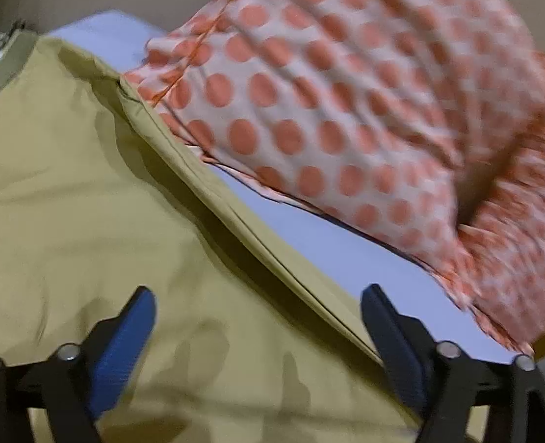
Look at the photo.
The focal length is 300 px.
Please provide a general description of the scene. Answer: A large piece of olive-coloured fabric lies over a light blue surface, with its edge running diagonally across the view. Behind it is pale fabric patterned with reddish-orange dots. Dark gripper parts are visible along the lower edge.
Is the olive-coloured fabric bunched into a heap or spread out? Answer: The olive-coloured fabric is spread out.
Could you estimate how far point (90, 72) is from the camera, in centimeters? Answer: 19.9
Need depth of the point seen at (339, 249) from the camera. Use centimeters. Answer: 28.3
How far back from the lens is point (113, 59), in centimeters? Answer: 25.3
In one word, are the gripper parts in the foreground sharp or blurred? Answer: Blurred
